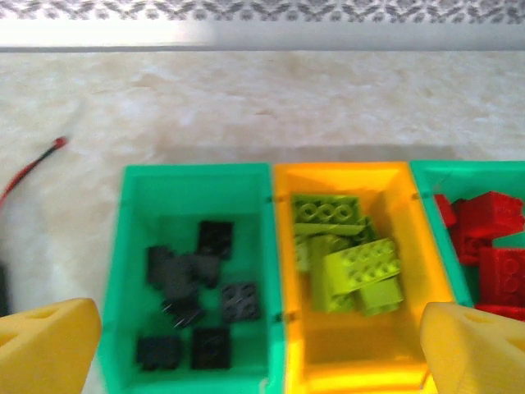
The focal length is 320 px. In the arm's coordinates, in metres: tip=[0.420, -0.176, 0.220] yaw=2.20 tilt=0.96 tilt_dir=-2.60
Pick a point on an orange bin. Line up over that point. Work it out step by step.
Orange bin: at (350, 352)
Where the gripper would land: (232, 354)
Offset right in the picture ≈ 0.103 m
Offset up in the picture ≈ 0.003 m
Picture right, in the arm's axes = (cos(yaw), sin(yaw)) = (cos(2.20), sin(2.20)) = (-0.589, 0.808)
Picture up, in the arm's axes = (-sin(yaw), cos(yaw)) = (-0.808, -0.589)
Move = offset right × picture right + offset up × picture up = 0.103 × (-0.589, 0.808) + 0.003 × (-0.808, -0.589) = (-0.063, 0.081) m
Goal = tip + move = (0.420, -0.176) + (-0.063, 0.081) = (0.357, -0.095) m
Length of the move = √((-0.063)² + 0.081²) = 0.103 m
Lined up already (within 0.02 m)? 0.103 ≥ 0.02, so no
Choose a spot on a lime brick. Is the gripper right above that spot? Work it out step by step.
Lime brick: at (380, 297)
Where the gripper would land: (232, 354)
Offset right in the picture ≈ 0.121 m
Offset up in the picture ≈ 0.043 m
Picture right, in the arm's axes = (cos(yaw), sin(yaw)) = (cos(2.20), sin(2.20)) = (-0.589, 0.808)
Picture up, in the arm's axes = (-sin(yaw), cos(yaw)) = (-0.808, -0.589)
Move = offset right × picture right + offset up × picture up = 0.121 × (-0.589, 0.808) + 0.043 × (-0.808, -0.589) = (-0.106, 0.072) m
Goal = tip + move = (0.420, -0.176) + (-0.106, 0.072) = (0.314, -0.104) m
Length of the move = √((-0.106)² + 0.072²) = 0.128 m
Lined up (within 0.02 m)? 0.128 ≥ 0.02, so no
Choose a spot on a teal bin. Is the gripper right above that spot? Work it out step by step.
Teal bin: at (166, 199)
Where the gripper would land: (232, 354)
Offset right in the picture ≈ -0.064 m
Offset up in the picture ≈ 0.122 m
Picture right, in the arm's axes = (cos(yaw), sin(yaw)) = (cos(2.20), sin(2.20)) = (-0.589, 0.808)
Picture up, in the arm's axes = (-sin(yaw), cos(yaw)) = (-0.808, -0.589)
Move = offset right × picture right + offset up × picture up = -0.064 × (-0.589, 0.808) + 0.122 × (-0.808, -0.589) = (-0.061, -0.124) m
Goal = tip + move = (0.420, -0.176) + (-0.061, -0.124) = (0.359, -0.300) m
Length of the move = √((-0.061)² + (-0.124)²) = 0.138 m
Lined up (within 0.02 m)? 0.138 ≥ 0.02, so no
